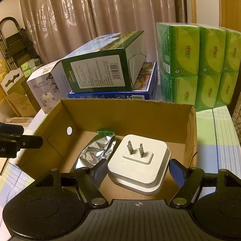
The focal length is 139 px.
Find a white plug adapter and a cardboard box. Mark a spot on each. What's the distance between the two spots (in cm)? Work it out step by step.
White plug adapter: at (139, 165), depth ≈ 12.4 cm
Cardboard box: at (128, 111), depth ≈ 30.3 cm
Offset across the image ≈ 7.5 cm
Depth offset = 30.3 - 12.4 = 17.9 cm
Straight-line distance = sqrt(offset across the image^2 + depth offset^2) = sqrt(7.5^2 + 17.9^2) = 19.4 cm
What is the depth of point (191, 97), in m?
0.37
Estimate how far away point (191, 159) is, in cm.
19.3
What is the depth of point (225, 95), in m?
0.39
